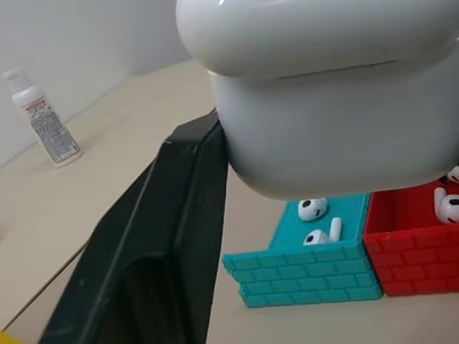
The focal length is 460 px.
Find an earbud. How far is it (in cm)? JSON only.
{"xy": [312, 209], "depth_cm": 26.4}
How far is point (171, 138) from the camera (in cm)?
8.3
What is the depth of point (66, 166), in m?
0.569
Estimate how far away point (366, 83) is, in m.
0.083
